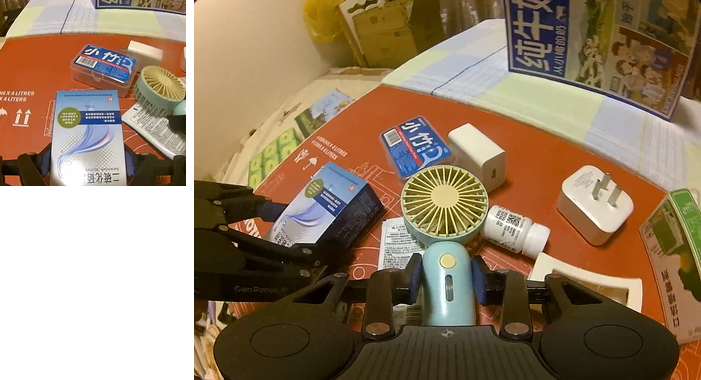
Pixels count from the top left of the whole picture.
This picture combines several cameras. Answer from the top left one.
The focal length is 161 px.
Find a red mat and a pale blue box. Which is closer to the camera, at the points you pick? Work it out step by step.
Red mat: at (32, 63), depth ≈ 25.3 cm
Pale blue box: at (88, 138), depth ≈ 13.1 cm
Depths: 13.1 < 25.3
Answer: pale blue box
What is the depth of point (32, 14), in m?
0.346
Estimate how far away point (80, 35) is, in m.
0.292
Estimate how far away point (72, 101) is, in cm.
15.0
